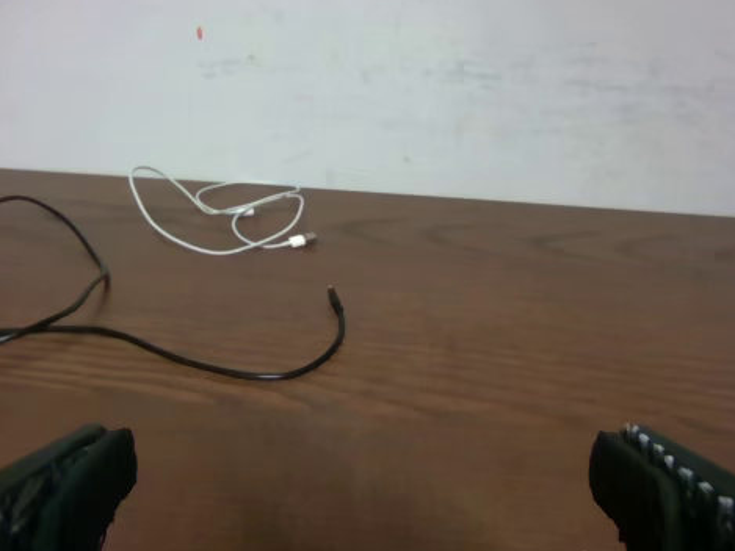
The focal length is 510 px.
> Which one is more distant from the lens: pixel x=148, y=522 or pixel x=723, y=55?
Pixel x=723, y=55.
> Which is closer to where the photo was taken from, pixel x=248, y=450 or pixel x=146, y=91?
Pixel x=248, y=450.
> Pixel x=3, y=169 is less than 80 centimetres from camera, true?
Yes.
> Let me know the depth of pixel x=475, y=64. (in centimetres)
Around 53.7 centimetres.
> More than 20 centimetres between the camera and pixel x=365, y=43?
Yes.
